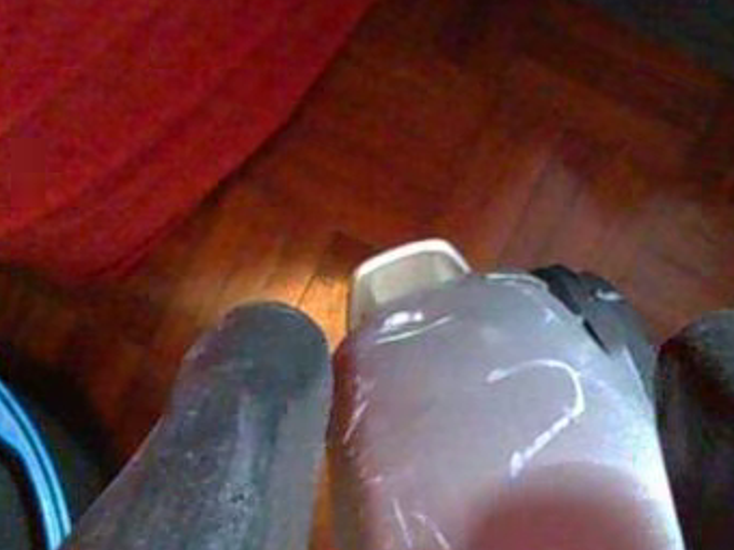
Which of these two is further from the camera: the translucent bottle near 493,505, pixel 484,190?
pixel 484,190
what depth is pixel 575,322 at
15.3cm
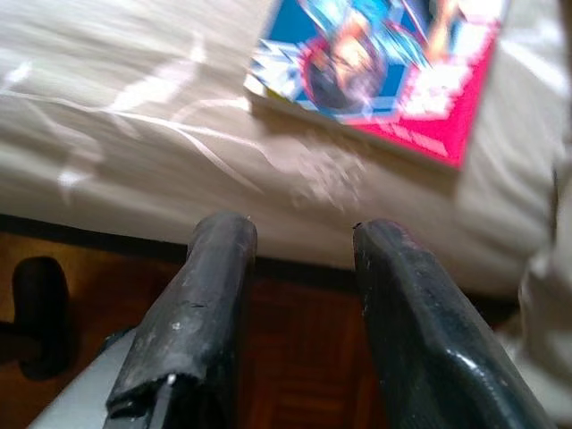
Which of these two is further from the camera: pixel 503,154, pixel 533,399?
pixel 503,154
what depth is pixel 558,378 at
21.7cm
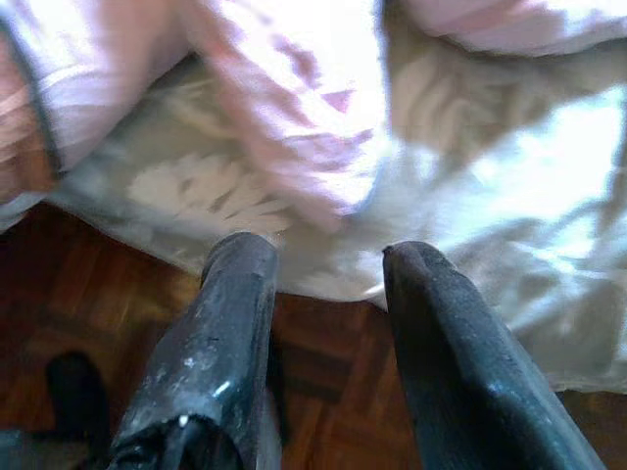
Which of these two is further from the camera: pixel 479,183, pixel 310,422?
pixel 310,422
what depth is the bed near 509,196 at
18.5cm
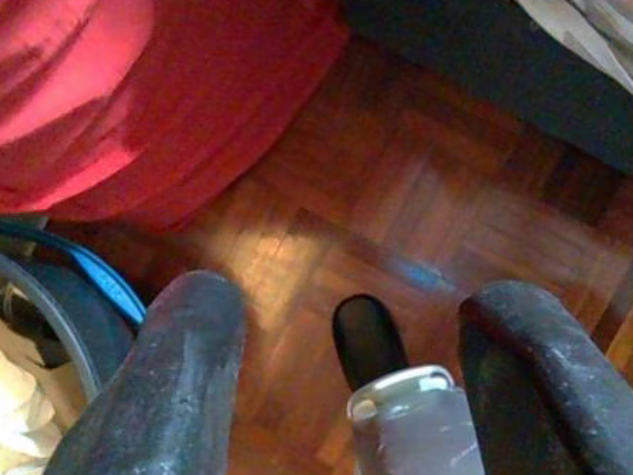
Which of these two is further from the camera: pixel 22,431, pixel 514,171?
pixel 514,171
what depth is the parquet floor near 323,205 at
65.9cm
